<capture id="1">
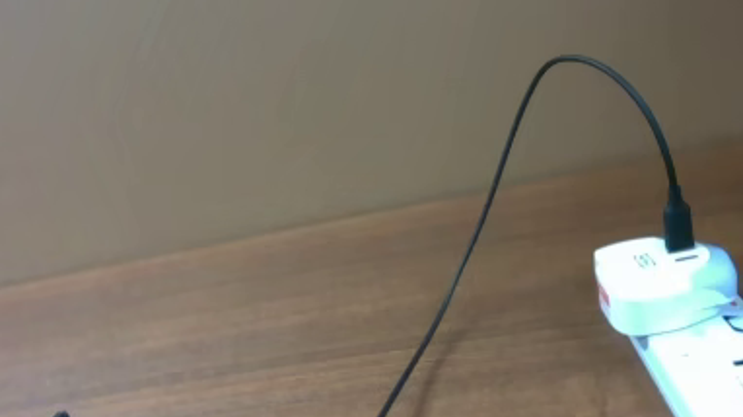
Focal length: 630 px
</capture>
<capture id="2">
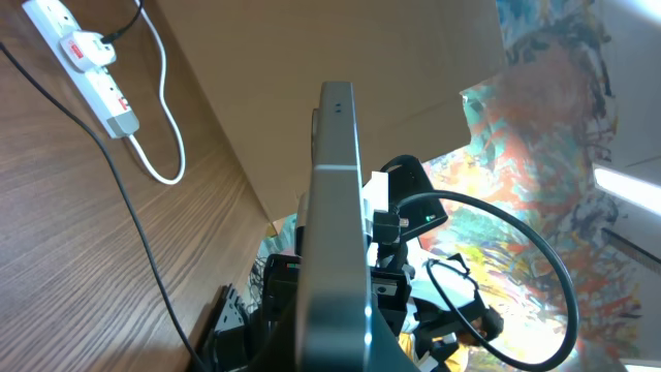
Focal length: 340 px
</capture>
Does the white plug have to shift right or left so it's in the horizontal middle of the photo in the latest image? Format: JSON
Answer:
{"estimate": "right"}
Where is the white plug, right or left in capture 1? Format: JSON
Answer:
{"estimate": "right"}
